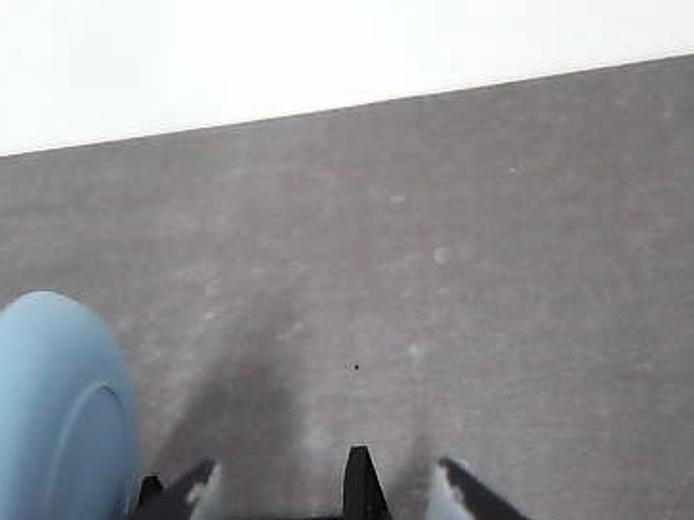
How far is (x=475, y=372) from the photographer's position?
0.52 metres

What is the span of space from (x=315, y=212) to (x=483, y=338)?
7.23 inches

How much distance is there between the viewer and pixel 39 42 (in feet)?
2.41

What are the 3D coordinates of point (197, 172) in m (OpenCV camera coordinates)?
(-0.126, -0.074, 0.728)

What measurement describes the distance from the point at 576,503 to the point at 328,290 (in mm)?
228

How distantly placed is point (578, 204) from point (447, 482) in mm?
514

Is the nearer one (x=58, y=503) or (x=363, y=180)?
(x=58, y=503)

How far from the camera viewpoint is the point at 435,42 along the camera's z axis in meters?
0.72

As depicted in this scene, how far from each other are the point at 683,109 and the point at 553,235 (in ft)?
0.52

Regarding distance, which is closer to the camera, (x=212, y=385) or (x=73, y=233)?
(x=212, y=385)

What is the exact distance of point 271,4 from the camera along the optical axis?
70.2 centimetres

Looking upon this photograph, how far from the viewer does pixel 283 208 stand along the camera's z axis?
26.47 inches

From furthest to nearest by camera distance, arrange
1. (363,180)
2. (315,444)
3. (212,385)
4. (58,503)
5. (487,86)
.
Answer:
1. (487,86)
2. (363,180)
3. (212,385)
4. (315,444)
5. (58,503)

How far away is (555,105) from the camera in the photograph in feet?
2.28

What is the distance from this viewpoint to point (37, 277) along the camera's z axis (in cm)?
67.2

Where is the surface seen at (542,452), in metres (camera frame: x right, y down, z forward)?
(0.109, 0.107, 0.476)

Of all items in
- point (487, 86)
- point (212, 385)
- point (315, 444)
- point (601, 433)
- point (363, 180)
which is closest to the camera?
point (601, 433)

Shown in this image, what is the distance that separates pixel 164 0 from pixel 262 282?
25.5 centimetres

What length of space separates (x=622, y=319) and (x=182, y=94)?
1.408ft

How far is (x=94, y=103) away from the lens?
771 millimetres

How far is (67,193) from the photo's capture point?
2.442ft

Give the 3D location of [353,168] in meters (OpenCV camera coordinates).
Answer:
(0.005, -0.073, 0.690)
